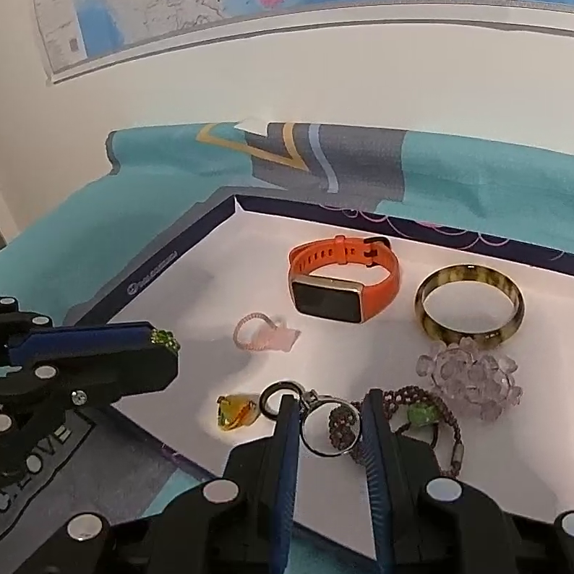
### Depth comparison between the yellow pendant at 235,410 and the orange smartwatch at 351,302: which is farther?
A. the yellow pendant
B. the orange smartwatch
B.

### is the orange smartwatch at 351,302 thinner than 1.3 inches across
A. Yes
B. No
B.

### Distance between the orange smartwatch at 351,302 and the yellow pendant at 235,410 please
A. 2 inches
B. 3 inches
B.

